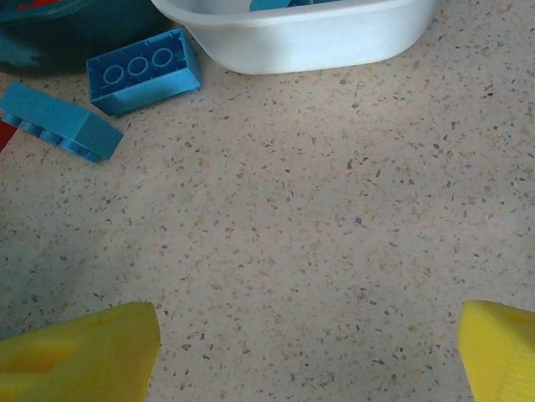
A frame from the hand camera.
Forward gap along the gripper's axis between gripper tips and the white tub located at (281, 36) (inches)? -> 5
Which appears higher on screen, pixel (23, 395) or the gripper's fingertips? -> the gripper's fingertips
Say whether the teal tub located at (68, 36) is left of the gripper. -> yes
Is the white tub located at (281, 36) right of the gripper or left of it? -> left
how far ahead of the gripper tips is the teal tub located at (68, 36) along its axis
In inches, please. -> 6
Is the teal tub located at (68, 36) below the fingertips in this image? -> no
